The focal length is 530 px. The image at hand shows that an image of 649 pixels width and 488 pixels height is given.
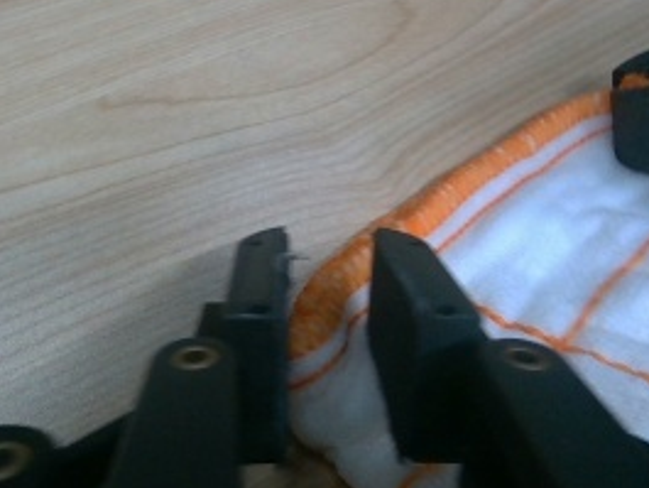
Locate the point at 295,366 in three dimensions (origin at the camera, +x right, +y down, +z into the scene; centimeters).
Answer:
(-0.5, 2.1, 9.2)

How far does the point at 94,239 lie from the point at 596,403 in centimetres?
9.4

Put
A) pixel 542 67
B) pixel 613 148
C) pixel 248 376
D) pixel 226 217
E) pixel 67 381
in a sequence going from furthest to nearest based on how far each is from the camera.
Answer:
1. pixel 542 67
2. pixel 613 148
3. pixel 226 217
4. pixel 67 381
5. pixel 248 376

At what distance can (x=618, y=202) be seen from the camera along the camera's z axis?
13.1 cm

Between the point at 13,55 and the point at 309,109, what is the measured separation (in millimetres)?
74

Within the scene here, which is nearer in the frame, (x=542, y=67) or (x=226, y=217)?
(x=226, y=217)

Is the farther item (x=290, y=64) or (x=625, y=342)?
(x=290, y=64)

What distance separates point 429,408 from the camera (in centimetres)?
7.6

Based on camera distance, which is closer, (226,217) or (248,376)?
(248,376)

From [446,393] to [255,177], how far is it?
0.232ft

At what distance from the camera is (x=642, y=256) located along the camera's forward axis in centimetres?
11.2

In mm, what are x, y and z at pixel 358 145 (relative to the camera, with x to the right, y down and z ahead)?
(8, -25, 139)

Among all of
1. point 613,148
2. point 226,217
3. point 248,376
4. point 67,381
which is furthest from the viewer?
point 613,148

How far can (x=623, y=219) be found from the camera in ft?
0.404

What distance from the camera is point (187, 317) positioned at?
10.7 cm

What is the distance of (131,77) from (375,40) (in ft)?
0.233

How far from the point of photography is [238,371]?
74 mm

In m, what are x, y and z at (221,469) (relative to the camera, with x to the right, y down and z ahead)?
(-0.010, 0.023, 0.052)

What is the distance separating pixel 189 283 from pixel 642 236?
9.7cm

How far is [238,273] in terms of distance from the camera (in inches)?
3.36

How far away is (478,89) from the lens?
6.28 inches

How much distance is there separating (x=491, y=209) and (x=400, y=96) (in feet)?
0.155

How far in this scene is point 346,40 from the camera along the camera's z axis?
0.505ft
